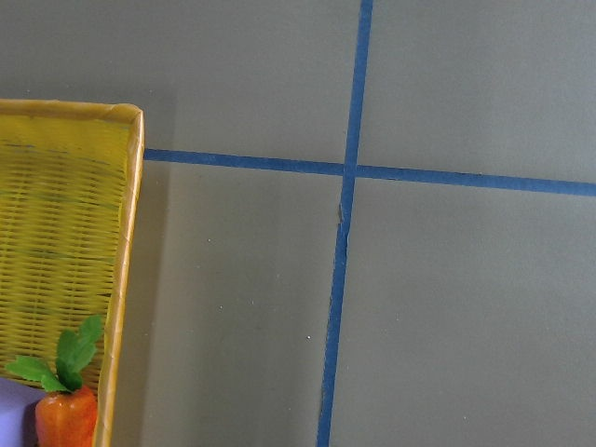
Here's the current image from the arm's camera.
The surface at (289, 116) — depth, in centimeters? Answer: about 36.5 cm
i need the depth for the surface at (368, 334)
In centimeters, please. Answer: about 35.1 cm
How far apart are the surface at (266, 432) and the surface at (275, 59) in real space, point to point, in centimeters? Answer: about 31.4 cm
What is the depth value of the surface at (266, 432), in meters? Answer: about 0.355 m
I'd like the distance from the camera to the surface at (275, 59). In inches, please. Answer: about 14.5 in
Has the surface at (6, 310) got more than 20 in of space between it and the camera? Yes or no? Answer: no
